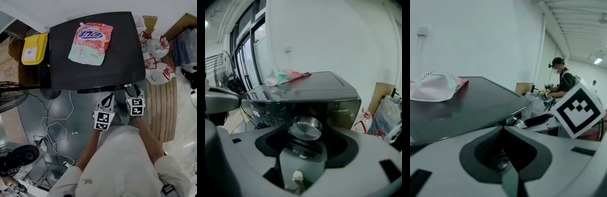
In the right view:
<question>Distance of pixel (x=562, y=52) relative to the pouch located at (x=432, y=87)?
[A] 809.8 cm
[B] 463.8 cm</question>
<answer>[B]</answer>
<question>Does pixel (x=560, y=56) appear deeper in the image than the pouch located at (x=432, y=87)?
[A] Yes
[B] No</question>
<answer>[A]</answer>
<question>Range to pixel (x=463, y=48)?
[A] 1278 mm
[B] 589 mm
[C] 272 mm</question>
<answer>[B]</answer>
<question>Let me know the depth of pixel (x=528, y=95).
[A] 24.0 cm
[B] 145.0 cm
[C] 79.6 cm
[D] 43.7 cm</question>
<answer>[B]</answer>
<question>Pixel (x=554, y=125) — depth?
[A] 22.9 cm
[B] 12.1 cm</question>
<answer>[B]</answer>
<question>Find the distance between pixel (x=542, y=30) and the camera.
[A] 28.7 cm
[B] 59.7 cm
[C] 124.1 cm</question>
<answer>[C]</answer>
